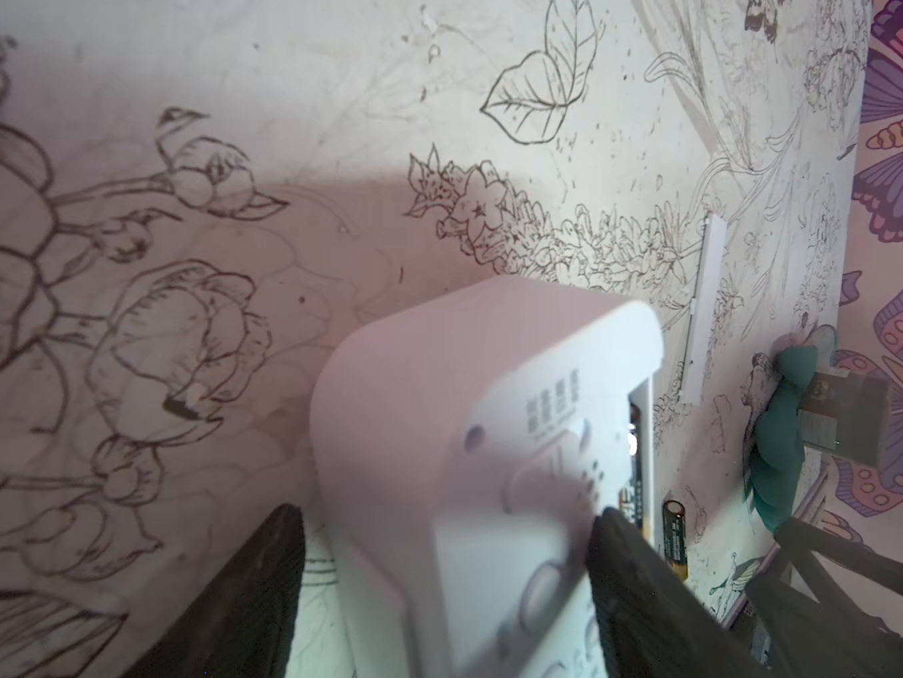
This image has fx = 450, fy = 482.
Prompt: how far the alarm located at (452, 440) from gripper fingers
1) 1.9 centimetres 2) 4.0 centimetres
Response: 2

